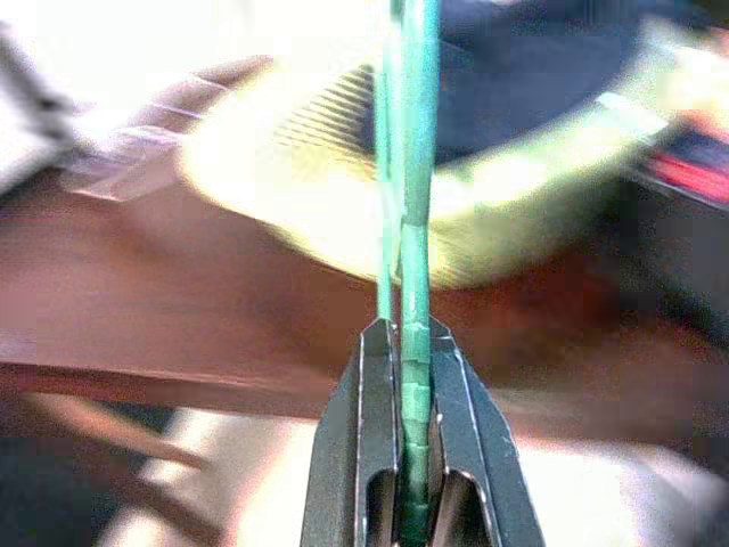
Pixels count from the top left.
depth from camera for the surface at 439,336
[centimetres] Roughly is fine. The surface at 439,336 sits about 9 cm away.
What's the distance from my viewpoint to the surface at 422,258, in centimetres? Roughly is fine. 8 cm.
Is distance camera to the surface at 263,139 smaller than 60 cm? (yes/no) yes
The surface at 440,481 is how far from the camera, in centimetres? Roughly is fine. The camera is 7 cm from the surface at 440,481.
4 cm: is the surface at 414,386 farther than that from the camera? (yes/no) yes
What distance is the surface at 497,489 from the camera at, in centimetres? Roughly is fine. About 6 cm.
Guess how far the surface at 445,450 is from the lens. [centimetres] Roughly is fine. Somewhere near 7 cm.
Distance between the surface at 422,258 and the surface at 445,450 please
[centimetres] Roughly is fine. ~3 cm
